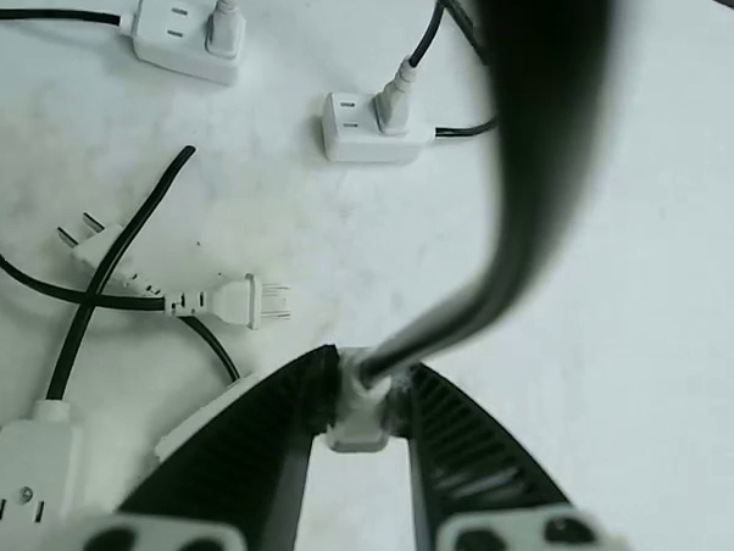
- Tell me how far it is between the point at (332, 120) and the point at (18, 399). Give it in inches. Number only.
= 6.8
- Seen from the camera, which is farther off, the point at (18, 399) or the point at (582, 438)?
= point at (582, 438)
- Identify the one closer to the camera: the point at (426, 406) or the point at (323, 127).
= point at (426, 406)
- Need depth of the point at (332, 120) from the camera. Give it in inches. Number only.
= 10.2
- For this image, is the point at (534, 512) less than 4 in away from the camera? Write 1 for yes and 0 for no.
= 1
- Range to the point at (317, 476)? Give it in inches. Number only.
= 8.7
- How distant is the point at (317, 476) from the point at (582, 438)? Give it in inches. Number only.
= 4.8
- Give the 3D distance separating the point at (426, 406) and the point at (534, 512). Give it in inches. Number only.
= 1.4
